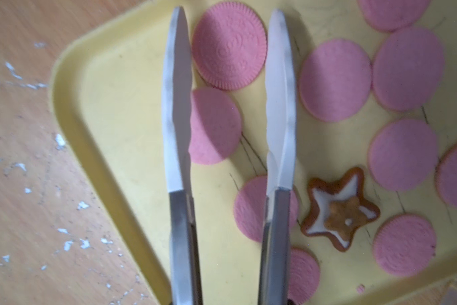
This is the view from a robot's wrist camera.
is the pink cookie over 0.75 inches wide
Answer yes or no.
yes
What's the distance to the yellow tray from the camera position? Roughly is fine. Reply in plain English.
I'd say 5 inches.
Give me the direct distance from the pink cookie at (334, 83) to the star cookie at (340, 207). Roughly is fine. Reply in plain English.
I'd say 3 inches.
